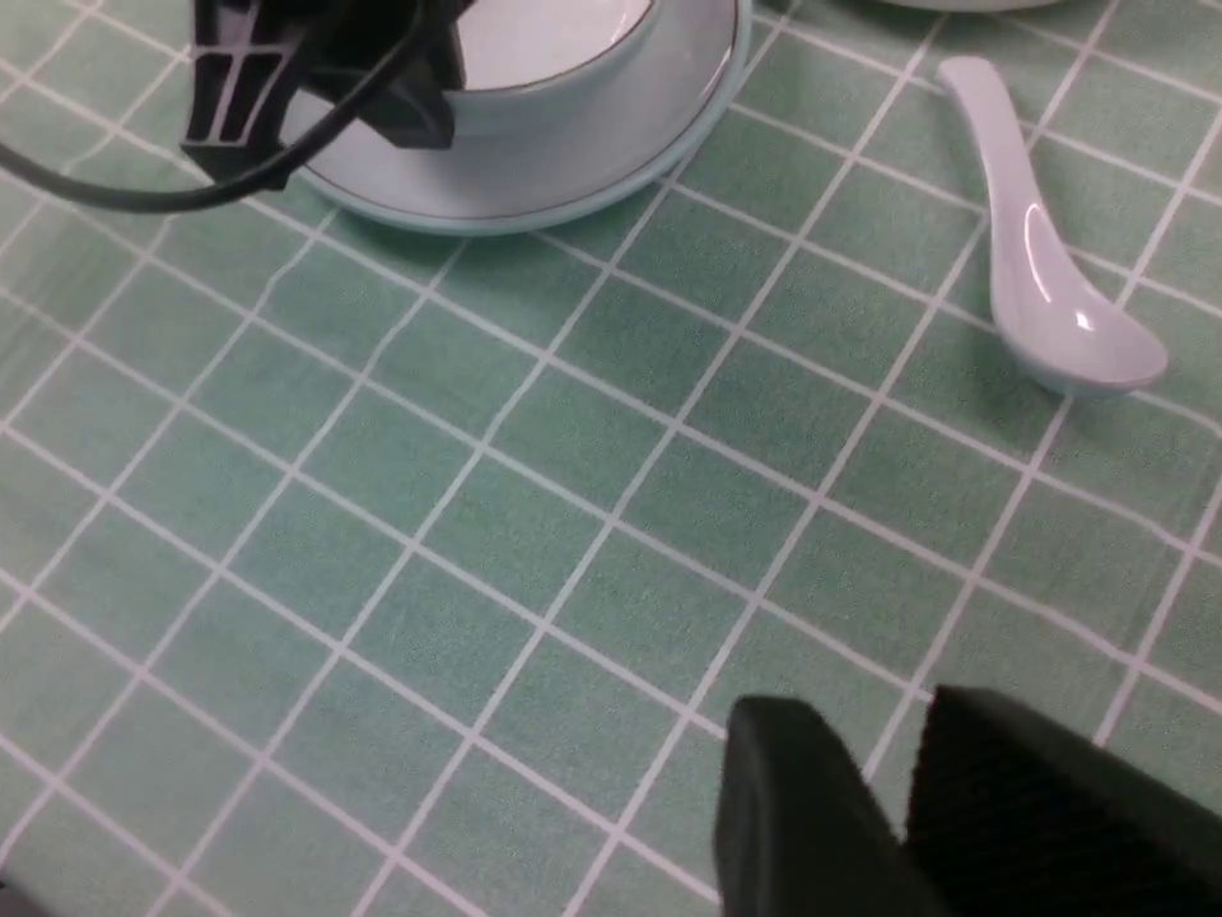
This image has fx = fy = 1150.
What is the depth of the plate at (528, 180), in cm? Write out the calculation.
True span ≈ 14.3 cm
Opposite edges: (360, 214), (748, 55)
Apparent span = √((748 - 360)² + (214 - 55)²) = 419 px
Distance from the camera = focal length · true span / apparent span = 1150 · 14.3 / 419 = 39.2 cm
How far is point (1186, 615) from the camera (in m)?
0.330
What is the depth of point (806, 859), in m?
0.086
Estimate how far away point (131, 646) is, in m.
0.361
